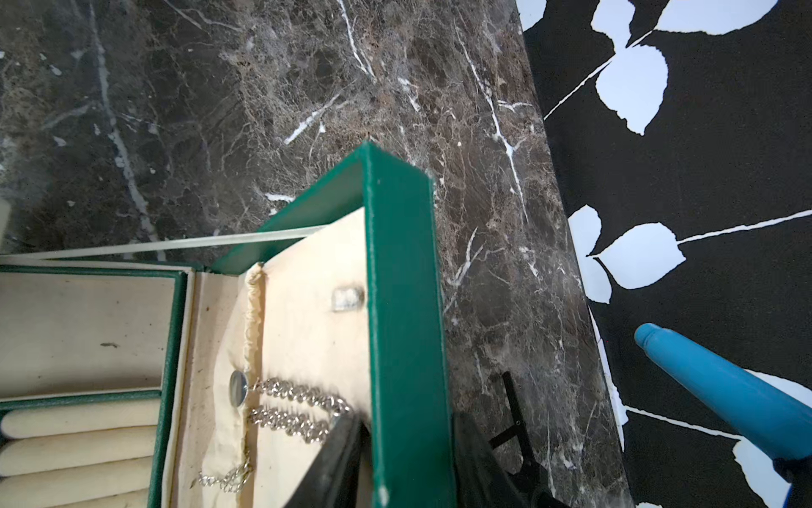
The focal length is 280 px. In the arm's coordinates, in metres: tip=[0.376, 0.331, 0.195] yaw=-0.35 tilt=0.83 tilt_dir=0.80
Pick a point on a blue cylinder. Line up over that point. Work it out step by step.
Blue cylinder: at (724, 392)
Going straight down, the gripper lands at: (403, 423)
Offset right in the picture ≈ 0.223 m
Offset up in the picture ≈ -0.001 m
Picture right, in the arm's axes = (cos(yaw), sin(yaw)) = (cos(-0.35), sin(-0.35)) = (0.939, -0.343)
Picture up, in the arm's axes = (-sin(yaw), cos(yaw)) = (0.343, 0.939)
Move = offset right × picture right + offset up × picture up = 0.223 × (0.939, -0.343) + (-0.001) × (0.343, 0.939) = (0.209, -0.077) m
Target = tip + move = (0.376, 0.331) + (0.209, -0.077) = (0.585, 0.254) m
Distance to move = √(0.209² + (-0.077)²) = 0.223 m
Lined up before the move (within 0.02 m)? 0.223 ≥ 0.02, so no
